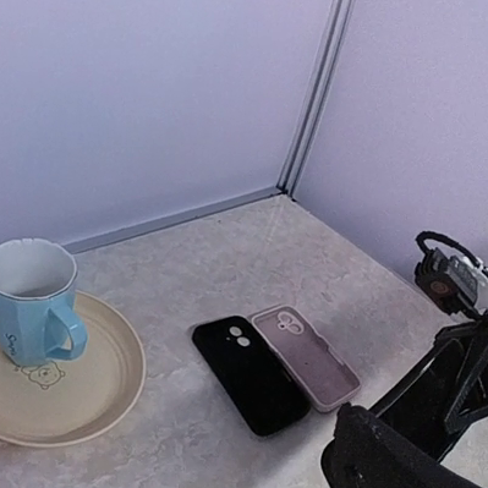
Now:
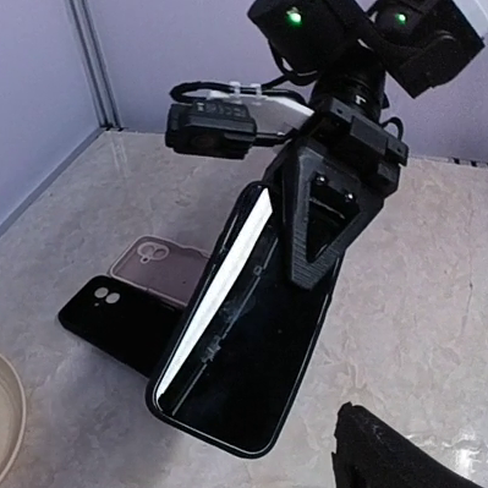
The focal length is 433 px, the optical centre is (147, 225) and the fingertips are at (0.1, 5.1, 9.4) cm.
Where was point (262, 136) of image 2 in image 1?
[472, 309]
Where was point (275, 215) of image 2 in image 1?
[451, 369]
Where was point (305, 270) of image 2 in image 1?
[453, 419]
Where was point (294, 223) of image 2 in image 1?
[464, 383]
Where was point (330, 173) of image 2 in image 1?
out of view
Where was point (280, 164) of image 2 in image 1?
[469, 335]
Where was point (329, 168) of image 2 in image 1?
out of view
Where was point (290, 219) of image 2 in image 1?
[463, 379]
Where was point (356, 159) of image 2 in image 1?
out of view
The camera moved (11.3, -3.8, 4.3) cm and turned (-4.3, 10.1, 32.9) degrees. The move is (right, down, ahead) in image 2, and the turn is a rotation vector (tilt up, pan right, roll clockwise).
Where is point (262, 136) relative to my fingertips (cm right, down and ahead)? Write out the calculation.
Match in image 1: (472, 309)
Lens distortion: too large to triangulate
Estimated depth ≈ 26.8 cm
Right of the camera ≈ 7.4 cm
Down from the camera ≈ -5.8 cm
From the fingertips = (right, down, depth) - fingertips = (7.4, -5.8, 26.8) - (0.1, 5.1, 9.4) = (7.3, -10.9, 17.4) cm
Would closing now pinch that exact spot? no
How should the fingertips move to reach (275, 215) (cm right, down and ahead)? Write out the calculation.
Match in image 1: (451, 369)
Lens distortion: too large to triangulate
Estimated depth ≈ 24.9 cm
Right of the camera ≈ 7.6 cm
Down from the camera ≈ -0.6 cm
From the fingertips = (right, down, depth) - fingertips = (7.6, -0.6, 24.9) - (0.1, 5.1, 9.4) = (7.5, -5.7, 15.5) cm
Would closing now pinch that exact spot? no
